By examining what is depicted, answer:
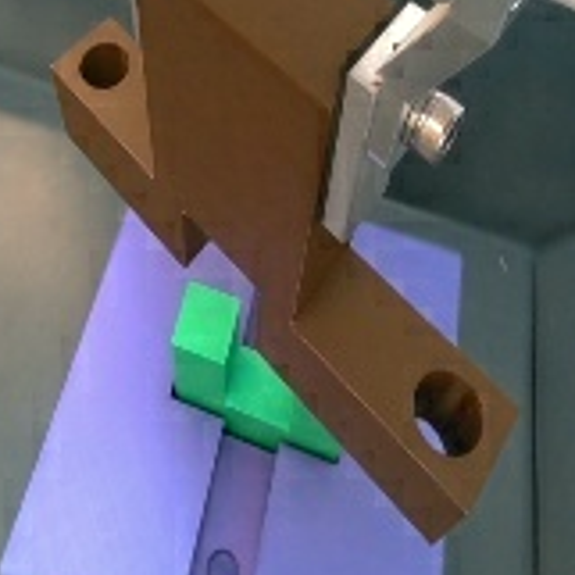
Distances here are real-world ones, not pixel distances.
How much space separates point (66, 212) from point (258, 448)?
0.701 feet

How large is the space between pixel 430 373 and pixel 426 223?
1.033 ft

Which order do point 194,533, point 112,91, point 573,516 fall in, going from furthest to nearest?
point 573,516, point 194,533, point 112,91

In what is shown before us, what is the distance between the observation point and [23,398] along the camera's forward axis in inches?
14.82

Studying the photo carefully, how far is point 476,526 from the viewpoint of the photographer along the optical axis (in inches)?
15.44

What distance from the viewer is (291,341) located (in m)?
0.178

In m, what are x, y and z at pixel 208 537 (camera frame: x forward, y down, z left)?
(0.333, 0.109, 0.047)

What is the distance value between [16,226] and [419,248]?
1.010 feet

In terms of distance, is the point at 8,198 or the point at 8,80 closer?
the point at 8,198

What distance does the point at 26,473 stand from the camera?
0.360 m

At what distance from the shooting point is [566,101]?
0.401 metres

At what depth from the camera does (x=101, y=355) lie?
0.340 metres

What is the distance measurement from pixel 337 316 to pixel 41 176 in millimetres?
351

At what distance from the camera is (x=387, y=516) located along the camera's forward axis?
0.331 metres

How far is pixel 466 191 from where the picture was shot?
0.461 meters

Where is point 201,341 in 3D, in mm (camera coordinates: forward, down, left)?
(295, 21, 46)

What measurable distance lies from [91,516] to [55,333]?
128mm

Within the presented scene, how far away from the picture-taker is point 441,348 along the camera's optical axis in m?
0.177

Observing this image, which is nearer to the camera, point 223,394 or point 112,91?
point 112,91

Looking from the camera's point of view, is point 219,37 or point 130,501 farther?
point 130,501

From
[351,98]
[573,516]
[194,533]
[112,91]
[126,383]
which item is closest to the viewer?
[351,98]

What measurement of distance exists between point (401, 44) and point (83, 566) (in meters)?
0.275

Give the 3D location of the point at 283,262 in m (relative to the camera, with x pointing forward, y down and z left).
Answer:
(0.156, -0.005, 0.001)
